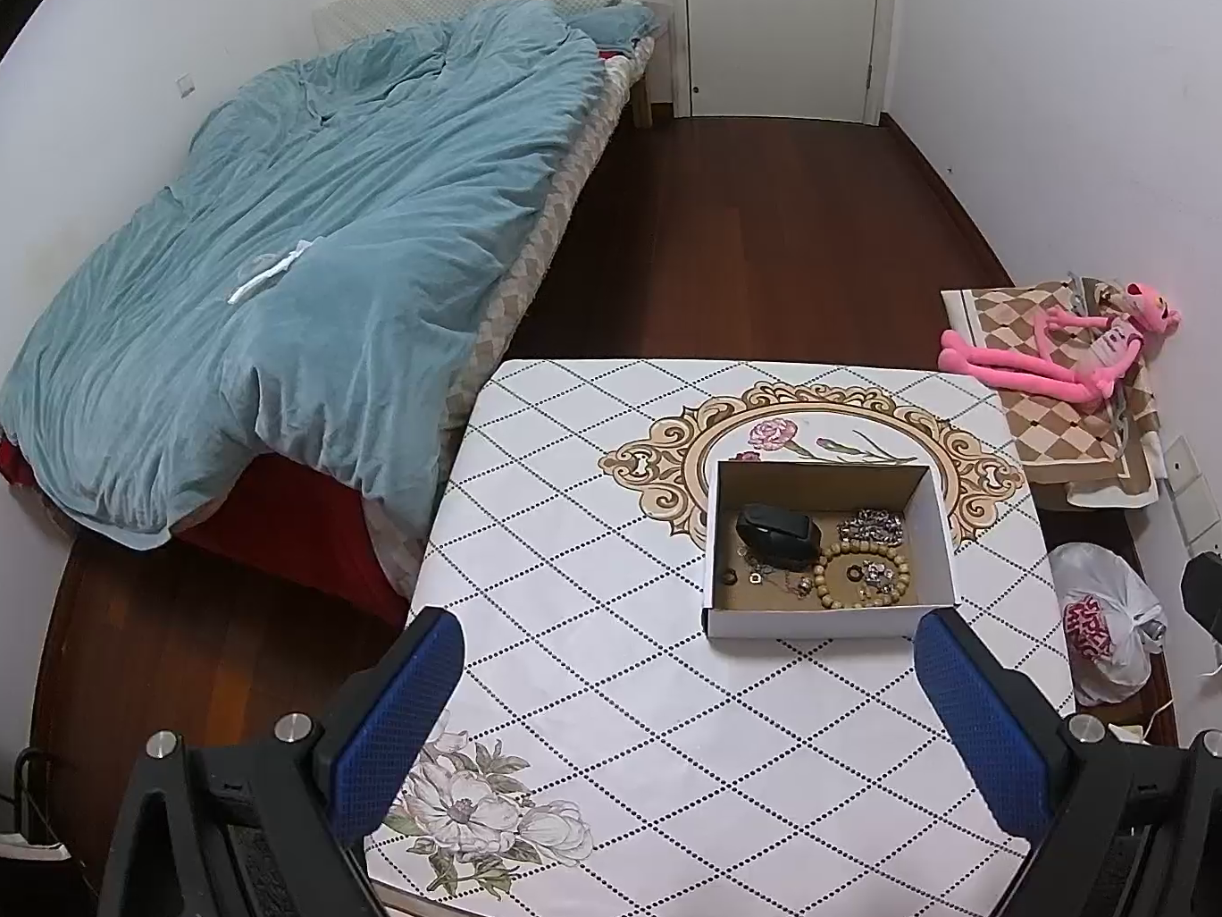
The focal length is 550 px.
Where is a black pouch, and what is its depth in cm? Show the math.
Position in the image: (776, 534)
Edge pixels: (736, 530), (820, 544)
Apparent size = √((820 - 736)² + (544 - 530)²) = 85 px
Actual size ≈ 6.5 cm
Distance from the camera = focal length × actual size / apparent size = 550 × 6.5 / 85 = 42.1 cm
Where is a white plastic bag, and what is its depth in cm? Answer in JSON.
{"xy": [1107, 622], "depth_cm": 61.5}
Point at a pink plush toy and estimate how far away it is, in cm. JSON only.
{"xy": [1118, 349], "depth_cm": 71.8}
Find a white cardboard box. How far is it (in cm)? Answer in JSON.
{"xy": [825, 622], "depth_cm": 35.8}
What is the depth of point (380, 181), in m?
0.68
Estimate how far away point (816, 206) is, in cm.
162.8
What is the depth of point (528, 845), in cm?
30.8
